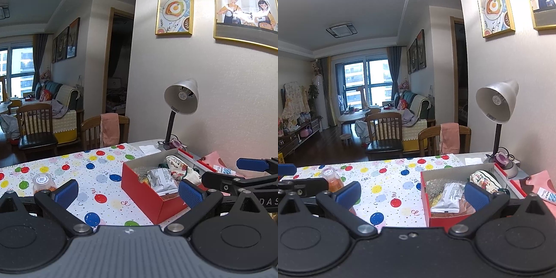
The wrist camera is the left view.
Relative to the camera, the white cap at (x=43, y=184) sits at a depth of 0.26 m.
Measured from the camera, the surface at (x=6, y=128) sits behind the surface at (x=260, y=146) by 1.22 m.
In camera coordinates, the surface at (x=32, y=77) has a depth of 3.61 m.
